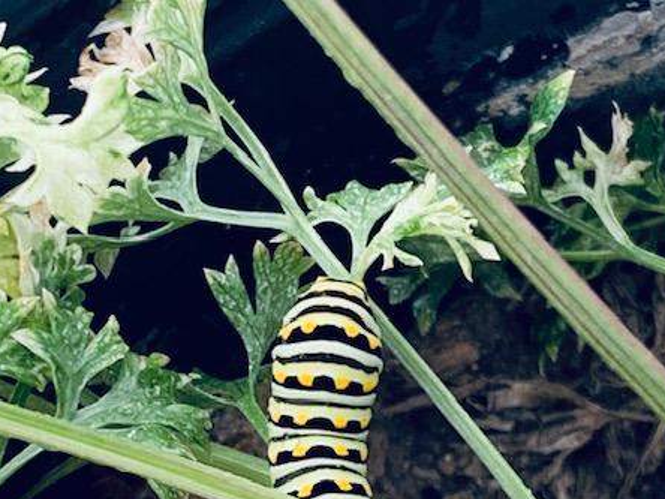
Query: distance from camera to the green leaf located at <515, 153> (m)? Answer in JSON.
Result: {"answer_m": 0.196}
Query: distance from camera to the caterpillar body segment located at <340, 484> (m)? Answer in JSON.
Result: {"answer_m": 0.198}
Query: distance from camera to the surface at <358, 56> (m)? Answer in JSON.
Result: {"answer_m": 0.162}
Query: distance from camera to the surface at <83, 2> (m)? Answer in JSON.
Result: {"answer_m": 0.194}
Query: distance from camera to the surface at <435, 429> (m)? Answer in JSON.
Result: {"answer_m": 0.240}
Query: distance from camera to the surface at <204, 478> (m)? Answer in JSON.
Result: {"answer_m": 0.162}
